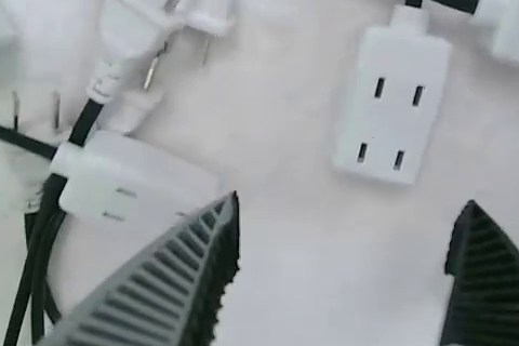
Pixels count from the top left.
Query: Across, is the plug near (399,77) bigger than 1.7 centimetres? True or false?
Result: true
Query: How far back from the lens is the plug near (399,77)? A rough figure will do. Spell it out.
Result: seventeen centimetres
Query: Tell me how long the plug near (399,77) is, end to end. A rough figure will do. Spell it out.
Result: six centimetres
